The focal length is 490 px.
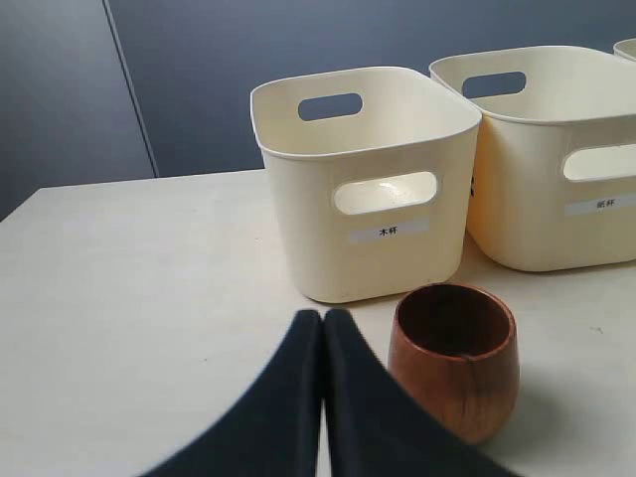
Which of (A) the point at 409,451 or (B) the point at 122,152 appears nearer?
(A) the point at 409,451

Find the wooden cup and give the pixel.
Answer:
(453, 357)

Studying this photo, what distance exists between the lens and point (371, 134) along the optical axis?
61.6 cm

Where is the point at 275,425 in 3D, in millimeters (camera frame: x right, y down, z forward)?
(-6, 30, 70)

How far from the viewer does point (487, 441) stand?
12.14 inches

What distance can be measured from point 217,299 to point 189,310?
0.027 meters

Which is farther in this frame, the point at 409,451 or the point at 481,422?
the point at 481,422

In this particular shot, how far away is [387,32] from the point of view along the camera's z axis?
92.8cm

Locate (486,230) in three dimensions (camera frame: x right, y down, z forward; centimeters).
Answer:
(16.3, 1.3, 47.0)

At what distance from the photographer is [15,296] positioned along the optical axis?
0.503 meters

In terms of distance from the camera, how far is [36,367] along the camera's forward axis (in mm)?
412

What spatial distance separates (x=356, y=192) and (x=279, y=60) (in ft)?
1.483

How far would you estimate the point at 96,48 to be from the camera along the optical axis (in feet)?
3.113

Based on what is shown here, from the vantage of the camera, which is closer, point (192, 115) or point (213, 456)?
point (213, 456)

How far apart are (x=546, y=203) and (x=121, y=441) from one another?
372 millimetres

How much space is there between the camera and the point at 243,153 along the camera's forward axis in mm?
1068

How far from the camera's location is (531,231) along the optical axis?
430 mm

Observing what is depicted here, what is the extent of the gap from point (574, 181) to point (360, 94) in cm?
28.2
